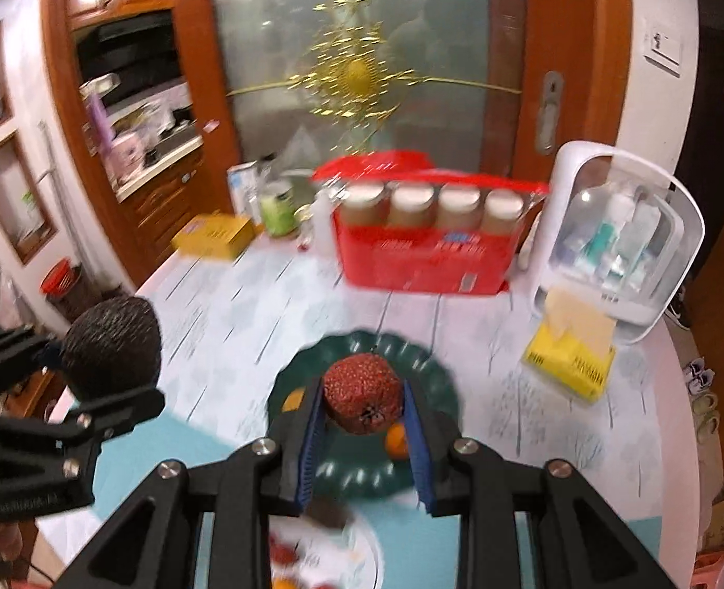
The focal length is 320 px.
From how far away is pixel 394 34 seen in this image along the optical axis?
1.383 ft

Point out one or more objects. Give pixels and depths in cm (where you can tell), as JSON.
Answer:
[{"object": "clear-fronted case", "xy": [618, 246]}, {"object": "counter", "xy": [216, 330], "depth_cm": 50.7}, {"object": "lychee", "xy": [362, 393], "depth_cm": 10.6}, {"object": "scalloped dish", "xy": [435, 377], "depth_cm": 40.4}, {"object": "jar box", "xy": [425, 257], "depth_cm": 47.1}]

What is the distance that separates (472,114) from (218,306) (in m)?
0.593

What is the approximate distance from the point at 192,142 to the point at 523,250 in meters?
1.680

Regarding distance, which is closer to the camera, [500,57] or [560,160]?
[560,160]

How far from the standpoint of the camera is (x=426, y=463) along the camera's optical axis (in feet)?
0.242

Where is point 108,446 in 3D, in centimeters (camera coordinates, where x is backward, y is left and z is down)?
(-34.2, 40.4, 23.9)

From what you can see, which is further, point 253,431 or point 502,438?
point 253,431

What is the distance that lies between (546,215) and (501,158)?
18.8 centimetres

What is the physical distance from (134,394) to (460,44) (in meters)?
0.629

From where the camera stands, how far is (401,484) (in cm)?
30.5

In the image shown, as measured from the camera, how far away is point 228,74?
53.2cm

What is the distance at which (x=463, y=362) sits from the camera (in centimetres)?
44.0

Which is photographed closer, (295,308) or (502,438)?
(502,438)

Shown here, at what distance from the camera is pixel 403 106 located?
1.696 feet

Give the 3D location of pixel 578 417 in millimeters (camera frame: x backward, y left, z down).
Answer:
(-352, -309, 173)

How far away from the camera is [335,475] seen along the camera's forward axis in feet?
1.075

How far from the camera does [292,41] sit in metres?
0.469
